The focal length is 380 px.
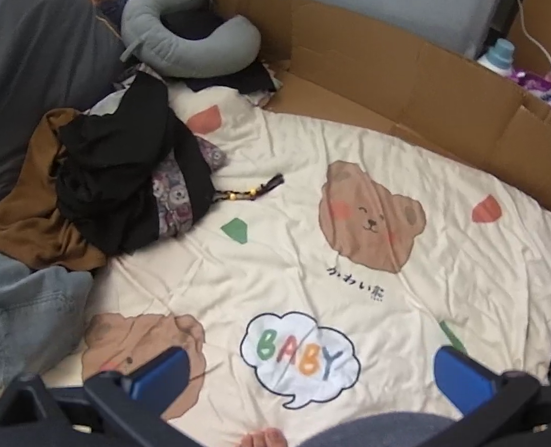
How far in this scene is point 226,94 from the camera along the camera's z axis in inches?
28.45

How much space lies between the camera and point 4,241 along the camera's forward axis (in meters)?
0.487

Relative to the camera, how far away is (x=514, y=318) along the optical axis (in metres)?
0.533

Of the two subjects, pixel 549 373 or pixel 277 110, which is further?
pixel 277 110

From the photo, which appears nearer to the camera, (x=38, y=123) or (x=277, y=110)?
(x=38, y=123)

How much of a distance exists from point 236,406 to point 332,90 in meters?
0.676

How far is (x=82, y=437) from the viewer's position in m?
0.060

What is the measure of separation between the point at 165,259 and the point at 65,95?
1.233 ft

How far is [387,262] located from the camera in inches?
23.50

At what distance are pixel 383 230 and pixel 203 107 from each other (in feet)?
1.344

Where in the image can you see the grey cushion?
[2, 53]

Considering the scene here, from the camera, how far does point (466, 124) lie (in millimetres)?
659

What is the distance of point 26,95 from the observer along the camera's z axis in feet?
1.823

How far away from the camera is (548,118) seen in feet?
1.752

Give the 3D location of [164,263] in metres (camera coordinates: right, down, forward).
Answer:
(-0.183, 0.062, 0.602)

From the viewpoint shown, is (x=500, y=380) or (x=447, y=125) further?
(x=447, y=125)

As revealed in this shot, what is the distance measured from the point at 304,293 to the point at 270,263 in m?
0.073

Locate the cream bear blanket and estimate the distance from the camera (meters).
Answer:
(315, 232), 0.627 meters

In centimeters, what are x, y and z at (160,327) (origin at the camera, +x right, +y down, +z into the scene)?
(-17.8, 15.4, 54.9)
